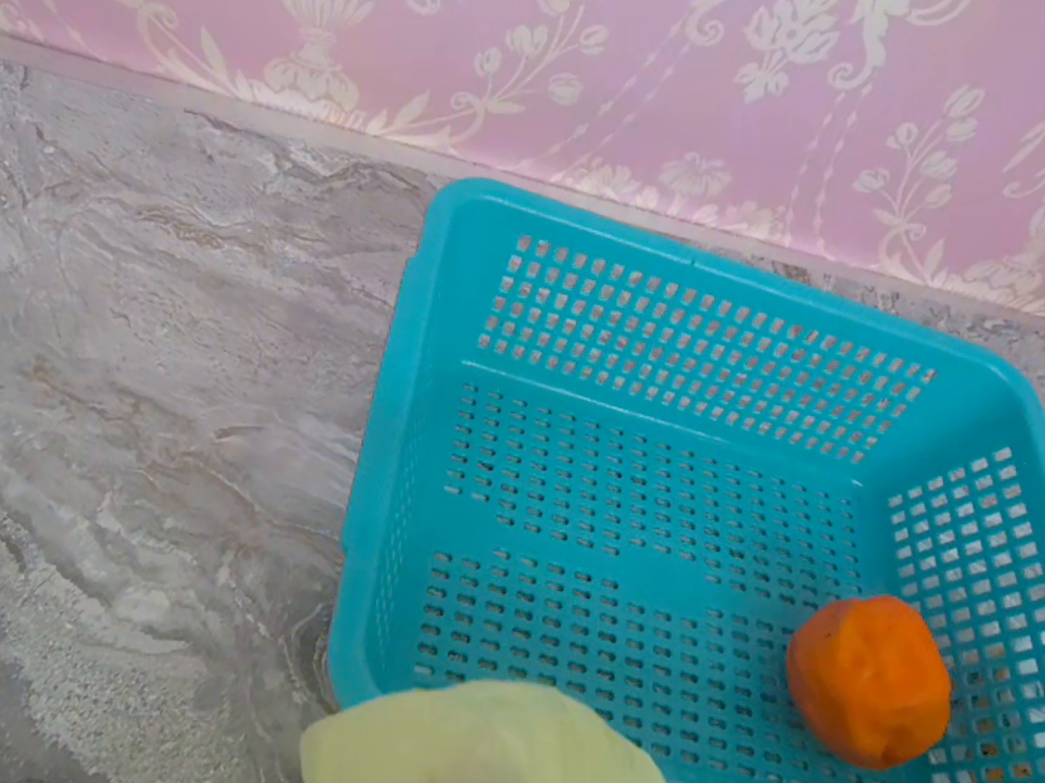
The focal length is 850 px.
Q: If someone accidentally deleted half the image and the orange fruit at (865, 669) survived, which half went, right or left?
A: left
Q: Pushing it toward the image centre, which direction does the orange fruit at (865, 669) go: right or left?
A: left
